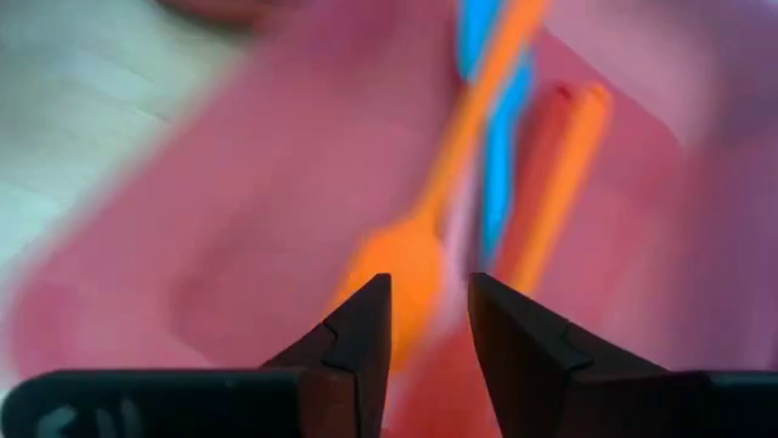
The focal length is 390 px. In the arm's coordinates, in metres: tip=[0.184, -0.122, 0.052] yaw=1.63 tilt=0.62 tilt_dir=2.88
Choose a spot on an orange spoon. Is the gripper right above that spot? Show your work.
Orange spoon: pixel (401, 251)
Spot straight below the gripper: (379, 296)
Gap right in the image ≈ 0.006 m
Gap up in the image ≈ 0.018 m
Image right, in the arm's axes = (cos(yaw), sin(yaw)) = (cos(1.63), sin(1.63)) = (-0.059, 0.998)
Image up, in the arm's axes = (-sin(yaw), cos(yaw)) = (-0.998, -0.059)
Move = gap right × image right + gap up × image up = 0.006 × (-0.059, 0.998) + 0.018 × (-0.998, -0.059) = (-0.018, 0.005) m
Goal = tip + move = (0.184, -0.122) + (-0.018, 0.005) = (0.166, -0.117) m
Length of the move = √((-0.018)² + 0.005²) = 0.019 m
Lined up (within 0.02 m)? 0.019 < 0.02, so yes
